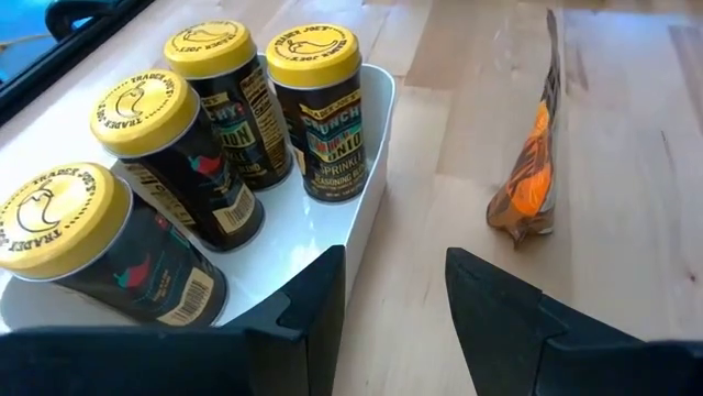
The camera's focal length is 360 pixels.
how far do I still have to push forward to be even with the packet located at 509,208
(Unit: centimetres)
roughly 9 centimetres

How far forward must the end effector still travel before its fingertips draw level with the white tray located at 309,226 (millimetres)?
roughly 129 millimetres

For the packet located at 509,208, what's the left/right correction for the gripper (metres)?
right: 0.08 metres

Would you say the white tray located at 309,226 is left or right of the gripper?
left

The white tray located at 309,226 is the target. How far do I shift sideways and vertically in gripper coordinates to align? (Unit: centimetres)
left: 4 centimetres and down: 4 centimetres

